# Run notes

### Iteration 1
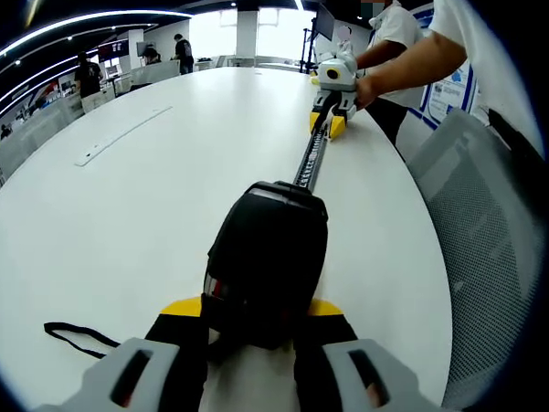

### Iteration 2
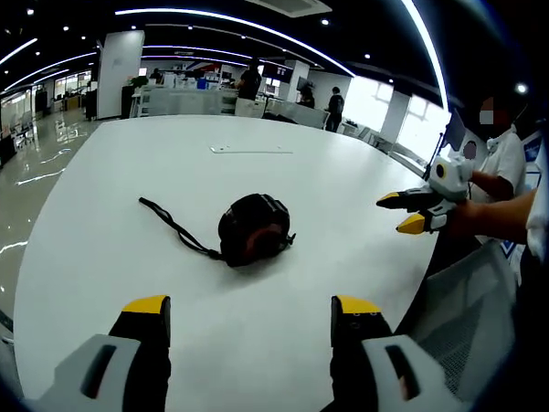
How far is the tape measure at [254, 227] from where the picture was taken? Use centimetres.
19.9 centimeters.
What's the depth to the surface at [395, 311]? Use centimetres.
22.0 centimeters.
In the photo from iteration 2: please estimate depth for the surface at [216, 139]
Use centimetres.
62.7 centimeters.
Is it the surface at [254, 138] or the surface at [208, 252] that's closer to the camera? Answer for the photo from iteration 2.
The surface at [208, 252].
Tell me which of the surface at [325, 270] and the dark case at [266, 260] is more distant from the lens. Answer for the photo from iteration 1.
The surface at [325, 270].
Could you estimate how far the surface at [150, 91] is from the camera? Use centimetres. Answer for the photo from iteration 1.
62.8 centimeters.
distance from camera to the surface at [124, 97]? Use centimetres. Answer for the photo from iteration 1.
61.7 centimeters.
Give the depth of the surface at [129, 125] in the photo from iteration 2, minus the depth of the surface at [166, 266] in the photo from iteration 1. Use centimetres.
48.7 centimeters.
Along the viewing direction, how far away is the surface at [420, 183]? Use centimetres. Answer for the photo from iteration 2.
117.6 centimeters.
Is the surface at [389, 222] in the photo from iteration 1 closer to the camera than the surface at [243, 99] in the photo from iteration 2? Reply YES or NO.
YES.
